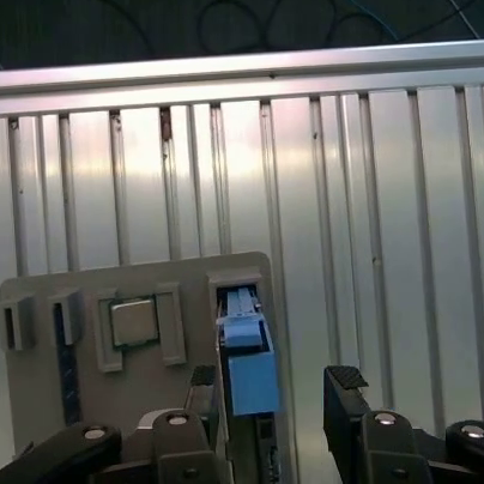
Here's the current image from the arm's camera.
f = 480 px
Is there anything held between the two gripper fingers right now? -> No, nothing is held between them.
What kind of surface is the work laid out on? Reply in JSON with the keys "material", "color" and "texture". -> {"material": "metal", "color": "silver", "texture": "grooved"}
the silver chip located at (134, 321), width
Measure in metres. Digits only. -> 0.032
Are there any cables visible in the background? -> Yes, at the top.
